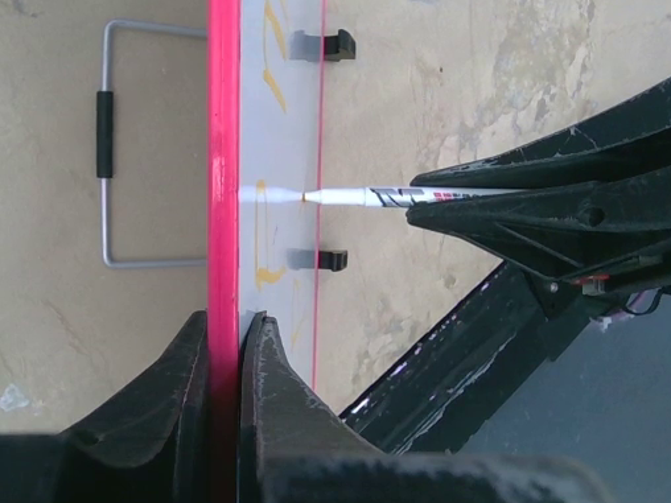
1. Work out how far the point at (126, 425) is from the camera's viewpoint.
approx. 7.5 cm
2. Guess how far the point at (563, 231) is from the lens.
approx. 26.1 cm
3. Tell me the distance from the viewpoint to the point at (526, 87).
approx. 53.2 cm
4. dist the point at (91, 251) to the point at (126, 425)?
approx. 29.1 cm
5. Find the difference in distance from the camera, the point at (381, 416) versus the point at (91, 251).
approx. 14.7 cm
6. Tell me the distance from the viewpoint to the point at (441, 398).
approx. 51.9 cm
